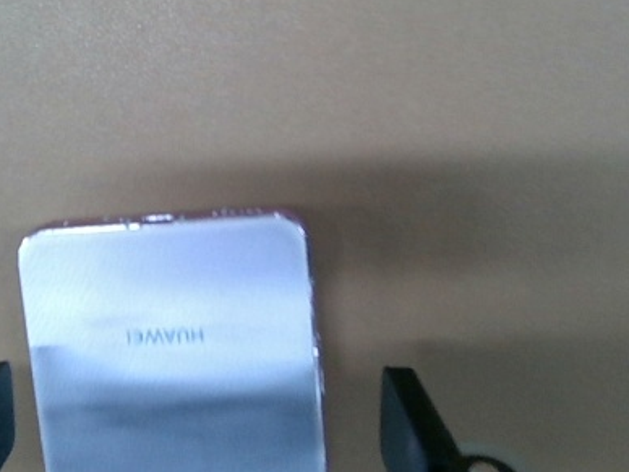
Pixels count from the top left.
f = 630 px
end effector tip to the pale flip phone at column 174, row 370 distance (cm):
1.3
